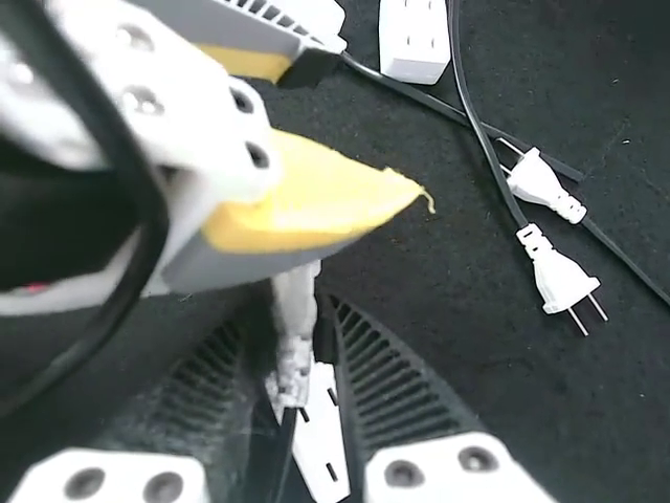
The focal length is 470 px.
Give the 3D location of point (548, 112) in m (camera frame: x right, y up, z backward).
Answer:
(0.110, 0.067, -0.241)

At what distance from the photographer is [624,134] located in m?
0.24

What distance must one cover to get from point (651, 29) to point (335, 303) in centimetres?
27.1

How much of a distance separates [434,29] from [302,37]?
12.9cm

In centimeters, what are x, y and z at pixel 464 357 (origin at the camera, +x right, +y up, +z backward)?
(5.6, -4.7, -19.9)

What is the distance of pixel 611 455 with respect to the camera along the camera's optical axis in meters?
0.20

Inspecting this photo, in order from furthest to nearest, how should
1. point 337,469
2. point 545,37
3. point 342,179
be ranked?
point 545,37, point 337,469, point 342,179

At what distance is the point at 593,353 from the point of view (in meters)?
0.21

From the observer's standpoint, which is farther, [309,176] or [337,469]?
[337,469]

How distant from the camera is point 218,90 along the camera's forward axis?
2.63 inches

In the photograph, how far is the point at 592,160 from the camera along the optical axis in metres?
0.24

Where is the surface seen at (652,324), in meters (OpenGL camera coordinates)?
(0.147, -0.036, -0.217)

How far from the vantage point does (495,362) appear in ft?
0.66

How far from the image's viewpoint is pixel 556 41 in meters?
0.26

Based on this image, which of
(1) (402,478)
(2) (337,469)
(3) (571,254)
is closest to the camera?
(1) (402,478)

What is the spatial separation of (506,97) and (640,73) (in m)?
0.09

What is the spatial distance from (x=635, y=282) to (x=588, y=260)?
0.081ft

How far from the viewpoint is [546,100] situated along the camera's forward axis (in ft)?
0.80

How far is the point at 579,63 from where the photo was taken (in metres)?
0.25

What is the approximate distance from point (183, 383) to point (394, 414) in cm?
4.1

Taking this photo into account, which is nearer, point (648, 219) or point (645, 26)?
point (648, 219)

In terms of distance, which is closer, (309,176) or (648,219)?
(309,176)

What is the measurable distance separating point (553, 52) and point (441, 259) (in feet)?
0.44
